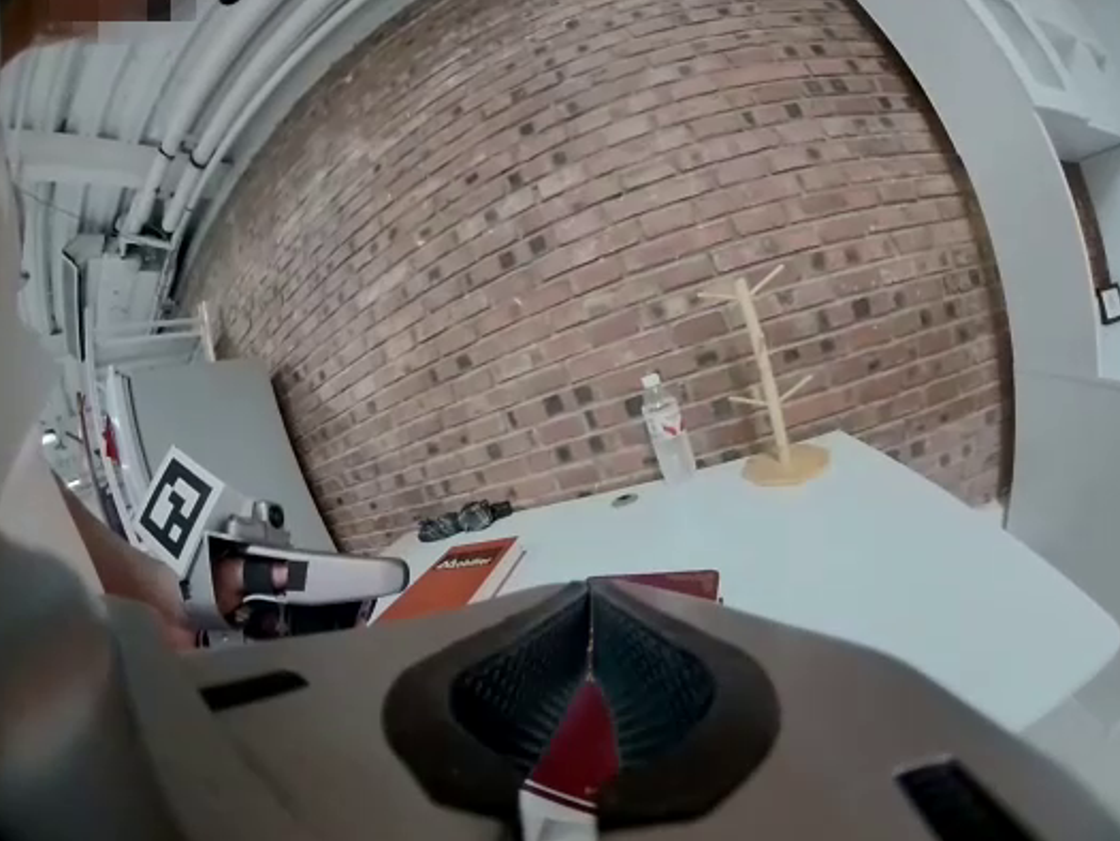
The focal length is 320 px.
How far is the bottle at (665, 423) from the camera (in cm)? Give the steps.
Actual size ≈ 21.3 cm
Edge pixels: (650, 374), (682, 478)
Size in the image = √((682 − 650)² + (478 − 374)²) = 109 px
Distance from the camera = focal length × actual size / size in the image = 320 × 21.3 / 109 = 62.5 cm
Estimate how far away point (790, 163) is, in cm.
50.5
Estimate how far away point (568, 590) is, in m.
0.103
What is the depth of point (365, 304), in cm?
78.7
